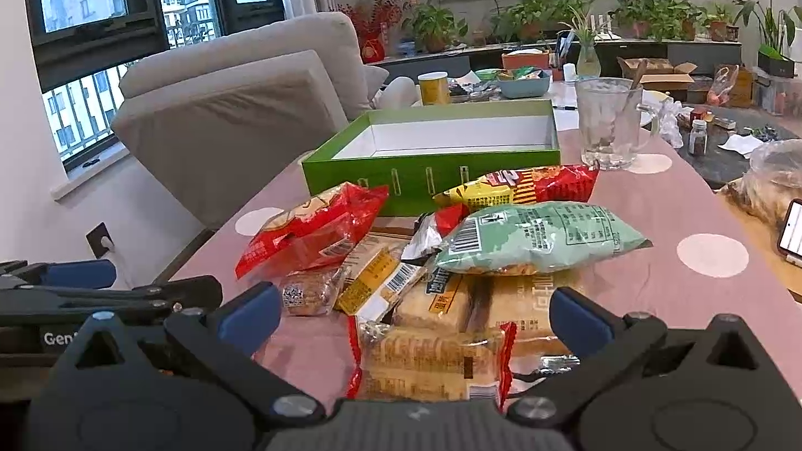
(1) To slide the green bag near 548,237 toward the centre of the photo, which side of it should you push on, left or right?
Solution: Right.
(2) Which side of centre would the green bag near 548,237 appear on in a copy of this photo wrongly mirrored left-to-right once, left or right?
Solution: Left.
